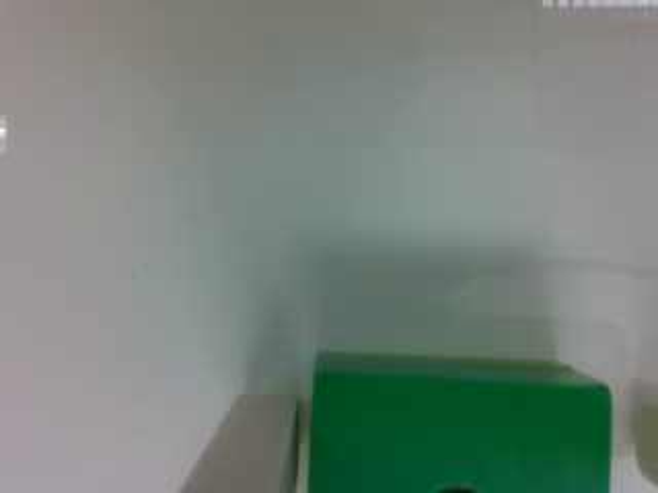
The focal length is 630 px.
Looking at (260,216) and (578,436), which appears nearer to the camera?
(578,436)

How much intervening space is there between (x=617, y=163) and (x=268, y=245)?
0.087 meters

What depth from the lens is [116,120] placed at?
6.06 inches

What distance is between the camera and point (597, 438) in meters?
0.122

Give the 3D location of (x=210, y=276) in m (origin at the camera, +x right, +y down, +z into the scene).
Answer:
(-0.029, 0.007, 0.153)

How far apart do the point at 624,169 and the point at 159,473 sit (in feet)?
0.440

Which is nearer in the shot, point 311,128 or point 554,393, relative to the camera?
point 554,393

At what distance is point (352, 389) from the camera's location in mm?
122

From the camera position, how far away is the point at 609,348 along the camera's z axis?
154mm

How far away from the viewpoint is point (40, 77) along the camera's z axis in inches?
6.06

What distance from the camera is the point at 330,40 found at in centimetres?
15.5

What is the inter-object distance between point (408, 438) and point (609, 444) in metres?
0.039

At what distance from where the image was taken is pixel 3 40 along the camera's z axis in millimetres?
154

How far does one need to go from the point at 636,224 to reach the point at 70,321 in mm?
139

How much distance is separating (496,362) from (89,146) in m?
0.111

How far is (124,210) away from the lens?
0.503ft

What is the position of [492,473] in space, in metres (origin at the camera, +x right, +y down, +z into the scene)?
(0.031, 0.044, 0.121)

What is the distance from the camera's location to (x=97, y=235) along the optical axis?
0.153 meters

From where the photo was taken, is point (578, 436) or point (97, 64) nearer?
point (578, 436)

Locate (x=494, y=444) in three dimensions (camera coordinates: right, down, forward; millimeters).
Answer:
(31, 38, 121)

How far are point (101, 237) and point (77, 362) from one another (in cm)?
3.1
